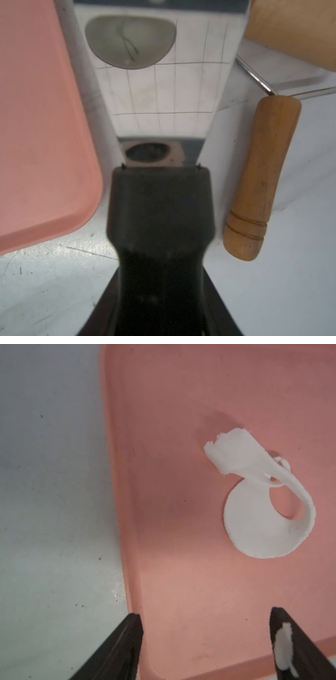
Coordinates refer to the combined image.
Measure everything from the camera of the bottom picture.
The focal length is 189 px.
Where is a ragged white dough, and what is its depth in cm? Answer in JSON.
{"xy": [253, 521], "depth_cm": 15.7}
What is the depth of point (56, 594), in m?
0.136
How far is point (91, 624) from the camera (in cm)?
14.5
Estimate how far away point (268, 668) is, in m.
0.178
